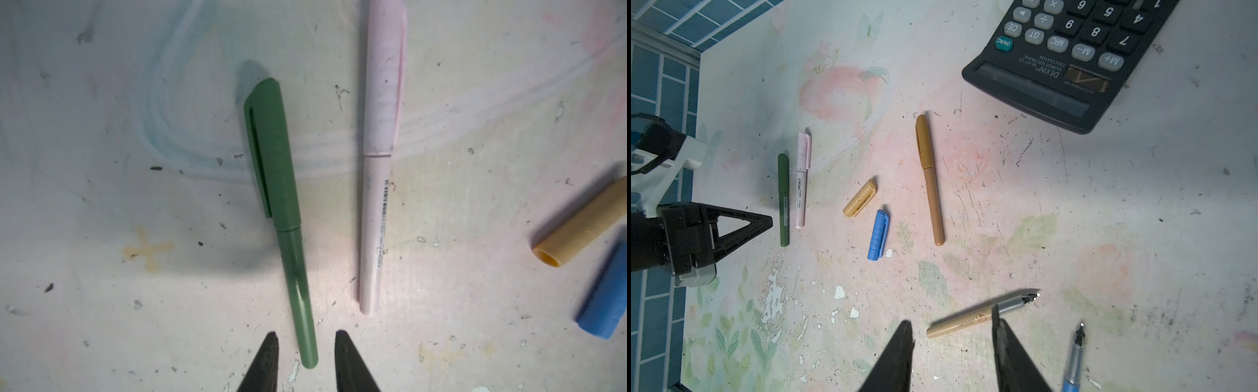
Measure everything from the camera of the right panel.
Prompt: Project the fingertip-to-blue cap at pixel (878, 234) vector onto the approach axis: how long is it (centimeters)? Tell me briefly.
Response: 16.4cm forward.

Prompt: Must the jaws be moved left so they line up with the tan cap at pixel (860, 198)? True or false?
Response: true

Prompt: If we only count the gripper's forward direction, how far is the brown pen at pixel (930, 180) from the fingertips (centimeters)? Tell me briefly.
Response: Roughly 16.7cm ahead of the tips.

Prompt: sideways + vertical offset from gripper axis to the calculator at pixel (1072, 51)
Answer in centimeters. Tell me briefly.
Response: The move is 10.2cm right and 11.1cm up.

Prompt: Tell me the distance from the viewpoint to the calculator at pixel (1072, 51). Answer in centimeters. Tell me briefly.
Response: 17.8cm or so.

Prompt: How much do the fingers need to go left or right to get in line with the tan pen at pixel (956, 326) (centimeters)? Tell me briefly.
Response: Close to 0.9cm right.

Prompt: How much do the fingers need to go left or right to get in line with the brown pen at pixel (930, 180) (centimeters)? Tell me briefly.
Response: Something like 1.8cm left.

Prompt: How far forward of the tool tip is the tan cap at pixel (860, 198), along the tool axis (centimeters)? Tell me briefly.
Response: Looks like 19.6cm.

